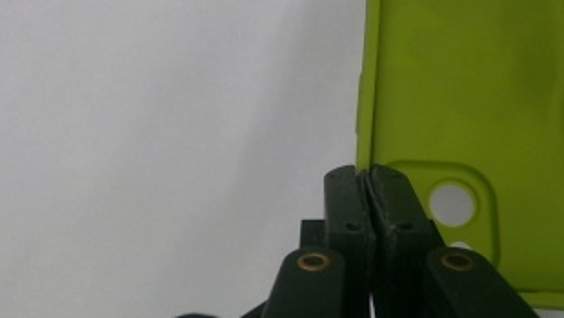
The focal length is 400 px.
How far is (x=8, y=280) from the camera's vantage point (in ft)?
0.796

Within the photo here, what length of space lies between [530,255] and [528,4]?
8.3cm

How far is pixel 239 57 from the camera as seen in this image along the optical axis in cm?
23.1

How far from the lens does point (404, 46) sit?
0.116m

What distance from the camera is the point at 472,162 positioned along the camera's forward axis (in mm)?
96

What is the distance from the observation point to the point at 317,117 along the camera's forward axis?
0.211 meters

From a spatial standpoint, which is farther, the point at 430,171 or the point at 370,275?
the point at 430,171

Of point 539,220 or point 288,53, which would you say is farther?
point 288,53

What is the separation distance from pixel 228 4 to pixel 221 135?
79 millimetres

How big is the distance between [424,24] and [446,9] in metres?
0.010

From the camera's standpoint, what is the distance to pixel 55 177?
24.8 centimetres

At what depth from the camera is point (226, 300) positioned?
20.6 centimetres

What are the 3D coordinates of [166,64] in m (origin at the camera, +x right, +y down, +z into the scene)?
(-0.067, -0.055, 0.242)

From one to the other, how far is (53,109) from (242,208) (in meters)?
0.138

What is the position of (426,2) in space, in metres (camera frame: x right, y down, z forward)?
(0.047, -0.050, 0.125)

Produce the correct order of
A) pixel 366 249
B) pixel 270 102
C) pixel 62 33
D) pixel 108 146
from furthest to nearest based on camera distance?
pixel 62 33, pixel 108 146, pixel 270 102, pixel 366 249

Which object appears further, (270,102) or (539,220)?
(270,102)

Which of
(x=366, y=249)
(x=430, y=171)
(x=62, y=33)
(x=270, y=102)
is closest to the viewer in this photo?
(x=366, y=249)

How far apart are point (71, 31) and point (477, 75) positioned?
0.250 m

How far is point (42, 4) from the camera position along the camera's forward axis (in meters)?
0.275

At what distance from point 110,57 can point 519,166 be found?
0.237 meters

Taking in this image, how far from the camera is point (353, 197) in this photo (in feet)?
0.286

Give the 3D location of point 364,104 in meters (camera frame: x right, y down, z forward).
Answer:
(0.021, -0.014, 0.099)
